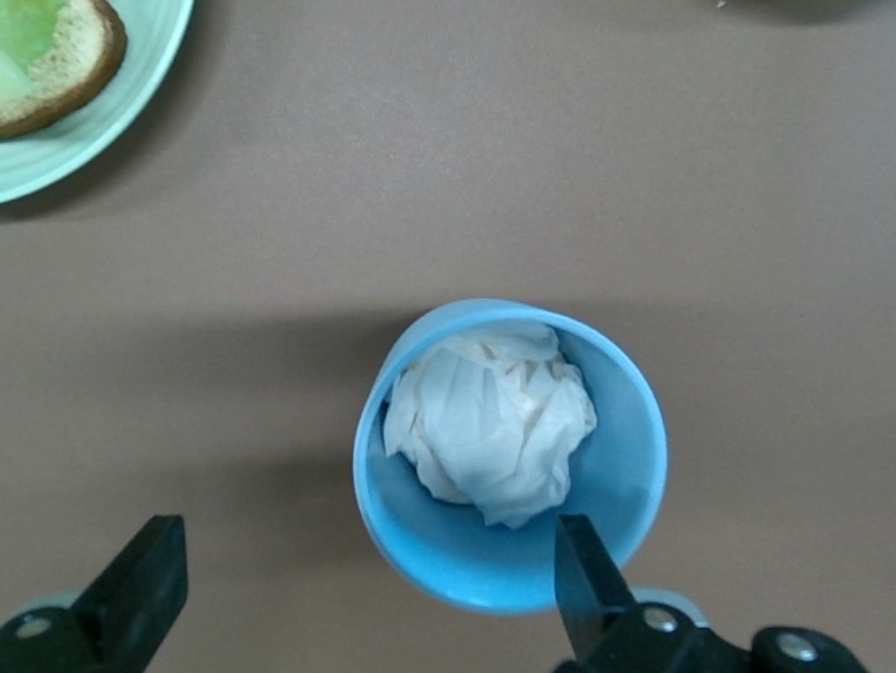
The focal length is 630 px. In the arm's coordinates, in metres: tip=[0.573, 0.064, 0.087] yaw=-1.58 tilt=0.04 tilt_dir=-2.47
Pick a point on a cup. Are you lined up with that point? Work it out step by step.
Cup: at (483, 568)
Going straight down, the gripper lands at: (372, 526)
Offset right in the image ~ 0.031 m
Offset up in the image ~ -0.020 m
Image right, in the arm's axes = (cos(yaw), sin(yaw)) = (cos(-1.58), sin(-1.58)) = (-0.009, -1.000)
Image up, in the arm's axes = (-sin(yaw), cos(yaw)) = (1.000, -0.009)
Move = offset right * image right + offset up * image up = 0.031 * (-0.009, -1.000) + (-0.020) * (1.000, -0.009) = (-0.020, -0.031) m
New position = tip + move = (0.573, 0.064) + (-0.020, -0.031) = (0.553, 0.033) m
Distance to move = sqrt((-0.020)**2 + (-0.031)**2) = 0.037 m
Lined up (within 0.02 m)? 0.037 >= 0.02, so no
